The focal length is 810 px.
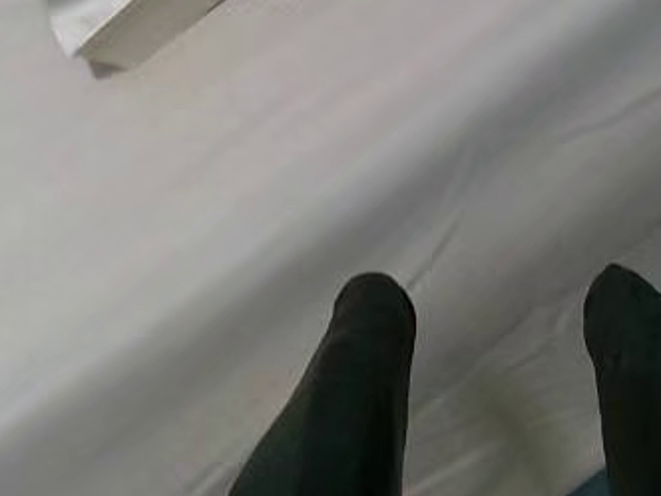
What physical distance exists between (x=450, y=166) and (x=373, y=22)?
0.125 feet

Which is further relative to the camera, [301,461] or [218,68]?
[218,68]

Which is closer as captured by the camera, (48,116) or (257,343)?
(257,343)

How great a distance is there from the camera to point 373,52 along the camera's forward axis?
0.169 meters

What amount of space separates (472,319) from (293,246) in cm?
4.4

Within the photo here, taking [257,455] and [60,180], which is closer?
[257,455]

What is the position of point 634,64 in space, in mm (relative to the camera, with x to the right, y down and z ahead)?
(62, -37, 158)

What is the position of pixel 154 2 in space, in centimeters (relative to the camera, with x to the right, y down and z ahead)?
(-4.0, -5.7, 18.9)

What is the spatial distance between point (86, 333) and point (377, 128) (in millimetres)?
69

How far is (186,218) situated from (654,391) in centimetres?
11.2

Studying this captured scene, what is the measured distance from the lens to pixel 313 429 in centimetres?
7.6

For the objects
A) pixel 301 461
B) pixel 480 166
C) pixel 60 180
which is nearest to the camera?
pixel 301 461

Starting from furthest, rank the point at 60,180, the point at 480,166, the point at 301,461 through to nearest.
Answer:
1. the point at 60,180
2. the point at 480,166
3. the point at 301,461

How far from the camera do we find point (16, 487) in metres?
0.164

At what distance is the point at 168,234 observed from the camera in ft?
0.555

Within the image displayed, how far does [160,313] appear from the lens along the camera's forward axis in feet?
0.535

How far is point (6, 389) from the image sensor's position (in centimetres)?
16.8

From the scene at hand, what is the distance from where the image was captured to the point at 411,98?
0.531 ft

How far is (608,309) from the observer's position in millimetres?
97

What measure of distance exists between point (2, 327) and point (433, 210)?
0.293 ft

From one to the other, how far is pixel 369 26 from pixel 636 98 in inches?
2.31

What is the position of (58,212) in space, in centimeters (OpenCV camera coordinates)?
(-5.7, -0.8, 18.3)

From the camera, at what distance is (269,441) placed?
79mm
